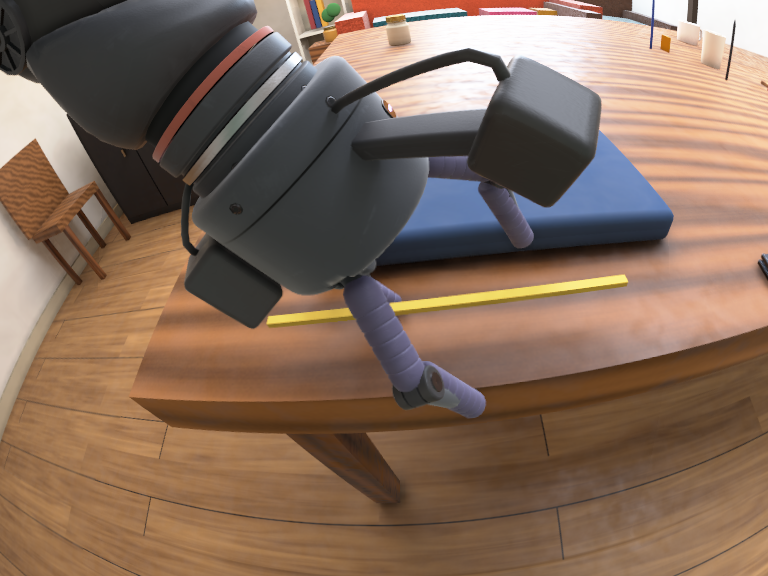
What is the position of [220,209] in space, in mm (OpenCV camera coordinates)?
(-49, -23, 99)

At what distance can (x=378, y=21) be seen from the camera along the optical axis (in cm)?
236.9

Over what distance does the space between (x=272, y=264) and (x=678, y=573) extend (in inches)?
43.73

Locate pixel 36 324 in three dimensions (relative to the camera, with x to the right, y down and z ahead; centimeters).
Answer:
(-213.1, 22.4, 149.7)

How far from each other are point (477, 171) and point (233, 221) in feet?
0.235

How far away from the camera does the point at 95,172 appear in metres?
2.063

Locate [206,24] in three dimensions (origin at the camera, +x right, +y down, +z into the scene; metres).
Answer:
(-0.049, -0.073, 0.073)

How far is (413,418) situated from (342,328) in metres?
0.077

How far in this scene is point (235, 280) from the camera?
0.421 ft

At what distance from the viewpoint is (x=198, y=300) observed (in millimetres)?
290

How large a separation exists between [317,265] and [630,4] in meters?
4.291

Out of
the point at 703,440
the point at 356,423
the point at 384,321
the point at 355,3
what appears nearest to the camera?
the point at 384,321

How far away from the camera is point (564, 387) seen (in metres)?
0.202

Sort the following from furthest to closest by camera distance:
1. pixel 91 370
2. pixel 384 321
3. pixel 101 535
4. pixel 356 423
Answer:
pixel 91 370, pixel 101 535, pixel 356 423, pixel 384 321

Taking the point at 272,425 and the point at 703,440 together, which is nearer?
the point at 272,425

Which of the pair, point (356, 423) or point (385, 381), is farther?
point (356, 423)

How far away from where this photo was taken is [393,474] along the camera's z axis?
2.499ft

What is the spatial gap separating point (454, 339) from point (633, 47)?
44.05 inches

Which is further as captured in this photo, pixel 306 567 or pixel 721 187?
pixel 306 567

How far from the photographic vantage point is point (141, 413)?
1098 millimetres

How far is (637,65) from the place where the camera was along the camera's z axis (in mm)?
581

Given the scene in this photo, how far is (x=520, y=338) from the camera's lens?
21.1 cm

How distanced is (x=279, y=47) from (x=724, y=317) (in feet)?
1.010
